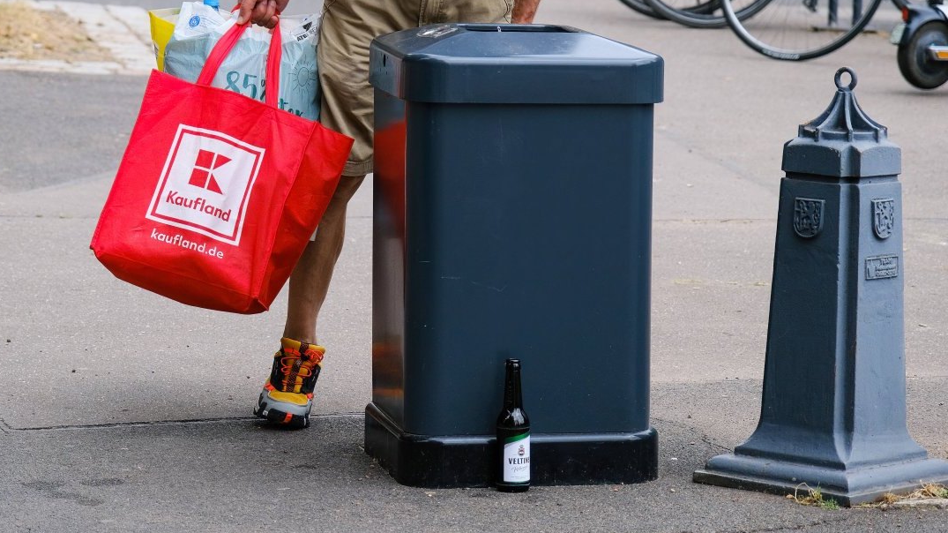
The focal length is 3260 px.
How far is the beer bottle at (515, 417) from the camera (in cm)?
721.5
